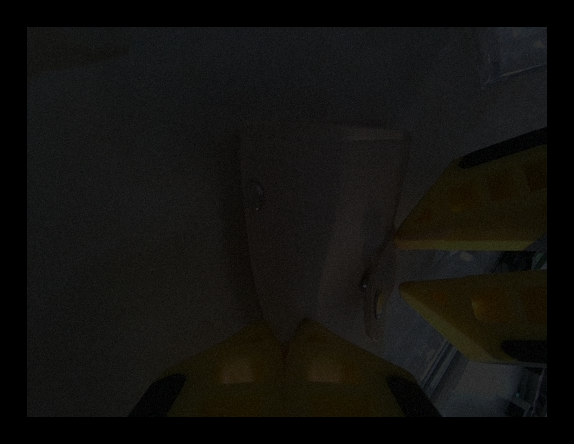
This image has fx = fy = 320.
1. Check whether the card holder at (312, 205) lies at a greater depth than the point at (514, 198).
no
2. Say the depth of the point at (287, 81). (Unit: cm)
The point at (287, 81) sits about 9.1 centimeters away.
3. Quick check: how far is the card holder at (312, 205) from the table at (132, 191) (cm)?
Roughly 4.0 centimeters in a straight line.
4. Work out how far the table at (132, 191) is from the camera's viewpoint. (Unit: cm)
About 7.1 centimeters.
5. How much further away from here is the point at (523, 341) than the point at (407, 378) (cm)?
About 2.7 centimeters.
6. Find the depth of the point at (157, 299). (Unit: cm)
8.1 centimeters.
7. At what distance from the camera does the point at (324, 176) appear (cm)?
Looks like 7.3 centimeters.
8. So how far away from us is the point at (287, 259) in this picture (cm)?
It's roughly 7.4 centimeters from the lens.
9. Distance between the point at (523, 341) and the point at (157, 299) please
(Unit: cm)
Looks like 10.2 centimeters.
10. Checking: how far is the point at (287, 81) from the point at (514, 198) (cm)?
I get 8.3 centimeters.
